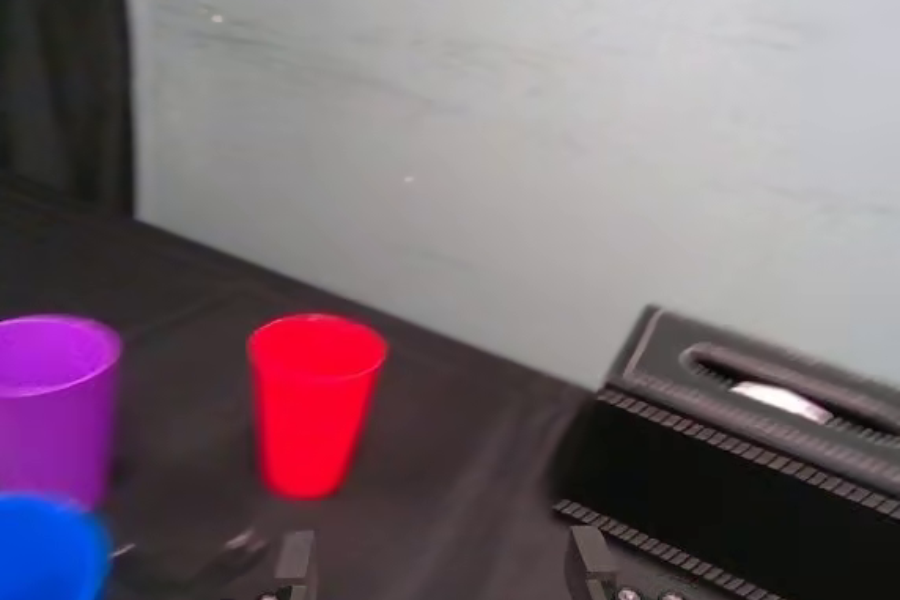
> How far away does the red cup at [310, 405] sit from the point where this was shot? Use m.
0.287 metres
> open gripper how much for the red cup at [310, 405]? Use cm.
5.6 centimetres
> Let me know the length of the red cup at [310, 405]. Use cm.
9.5 centimetres
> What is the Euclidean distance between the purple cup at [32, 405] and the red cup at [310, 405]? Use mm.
112 millimetres
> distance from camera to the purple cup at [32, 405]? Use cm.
24.1 centimetres
